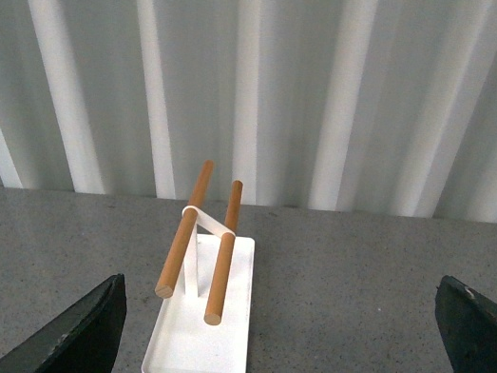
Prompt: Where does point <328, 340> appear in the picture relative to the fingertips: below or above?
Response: below

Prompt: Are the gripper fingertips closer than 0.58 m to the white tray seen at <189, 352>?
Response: yep

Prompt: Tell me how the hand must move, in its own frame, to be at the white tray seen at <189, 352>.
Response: left 0.067 m, then down 0.272 m, then forward 0.205 m

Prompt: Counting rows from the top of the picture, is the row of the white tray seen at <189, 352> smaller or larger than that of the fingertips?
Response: larger

